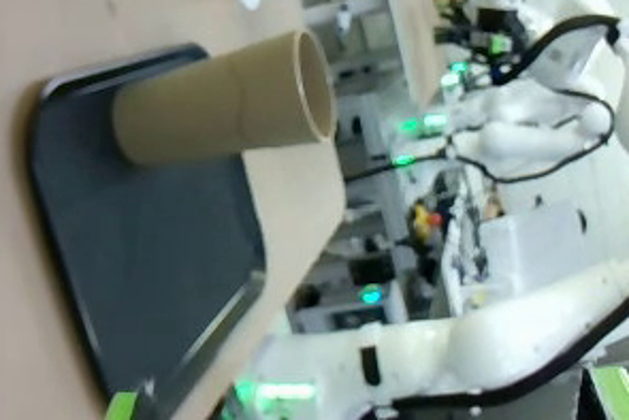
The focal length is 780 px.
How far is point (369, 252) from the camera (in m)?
2.657
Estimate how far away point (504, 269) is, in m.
2.632
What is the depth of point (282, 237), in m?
0.910
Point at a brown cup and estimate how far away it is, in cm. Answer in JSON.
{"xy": [222, 107], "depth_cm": 55.7}
